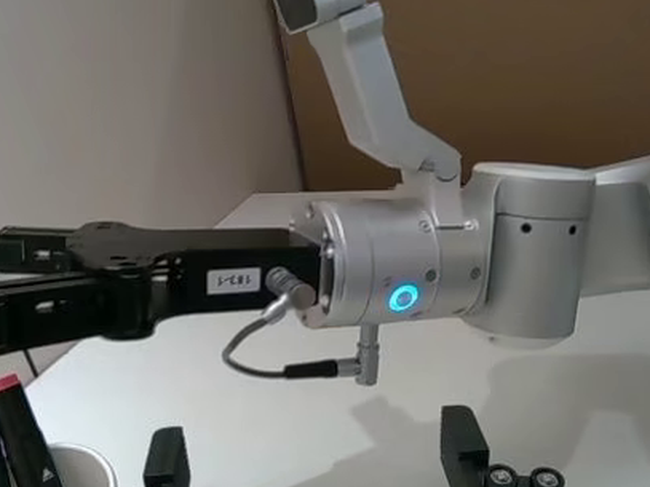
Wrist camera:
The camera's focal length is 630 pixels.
Say the depth of point [340, 47].
24.9 centimeters or so.
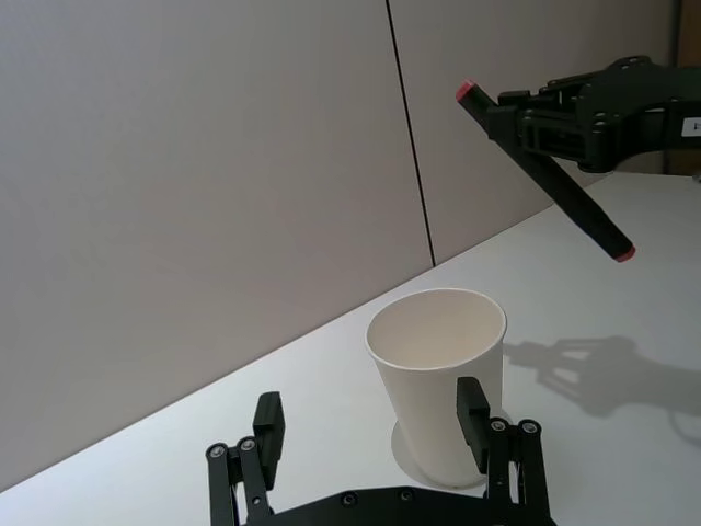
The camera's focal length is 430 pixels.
Say the depth of point [676, 364].
34.6 centimeters or so.
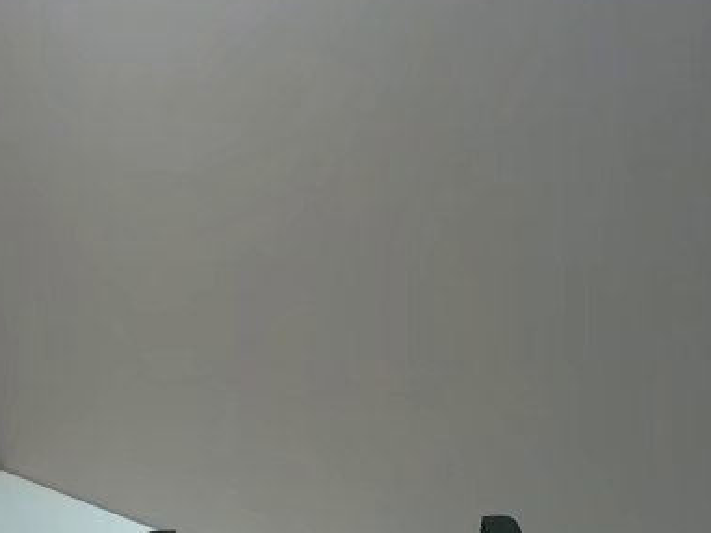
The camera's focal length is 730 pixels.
Say the depth of point [403, 52].
44.1 centimeters or so.
